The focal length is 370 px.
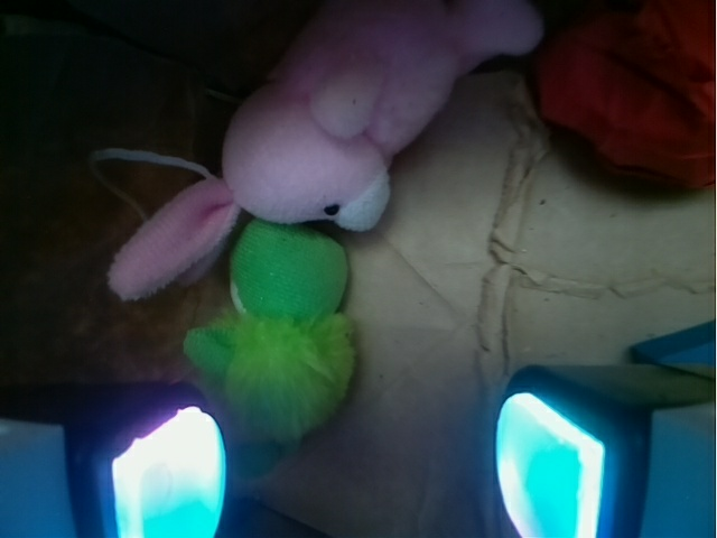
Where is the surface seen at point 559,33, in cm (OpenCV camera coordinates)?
(5.3, -5.9, 8.4)

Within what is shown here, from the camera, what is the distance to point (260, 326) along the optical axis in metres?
0.102

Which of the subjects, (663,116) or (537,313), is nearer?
(663,116)

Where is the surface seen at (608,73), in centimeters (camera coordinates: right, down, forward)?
(5.9, -4.4, 7.5)

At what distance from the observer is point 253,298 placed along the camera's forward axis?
0.104 metres

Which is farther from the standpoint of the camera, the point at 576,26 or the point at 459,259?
the point at 459,259

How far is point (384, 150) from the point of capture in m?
0.094

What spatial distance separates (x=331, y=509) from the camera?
0.420 ft

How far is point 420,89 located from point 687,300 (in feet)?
0.321

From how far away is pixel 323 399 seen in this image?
102 millimetres

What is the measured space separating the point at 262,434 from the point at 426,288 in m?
0.067

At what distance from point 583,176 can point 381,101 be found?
2.77 inches

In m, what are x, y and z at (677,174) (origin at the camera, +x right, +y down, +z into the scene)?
(0.080, -0.024, 0.080)

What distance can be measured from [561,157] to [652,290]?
1.88 inches

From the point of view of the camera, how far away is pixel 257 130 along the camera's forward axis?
8.5cm

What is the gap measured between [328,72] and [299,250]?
0.151 feet

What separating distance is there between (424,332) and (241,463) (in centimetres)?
6.9

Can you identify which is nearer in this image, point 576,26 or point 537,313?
point 576,26

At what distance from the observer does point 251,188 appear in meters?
0.088

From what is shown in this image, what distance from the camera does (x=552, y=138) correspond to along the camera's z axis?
0.365 ft

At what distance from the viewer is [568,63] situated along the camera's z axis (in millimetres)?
83
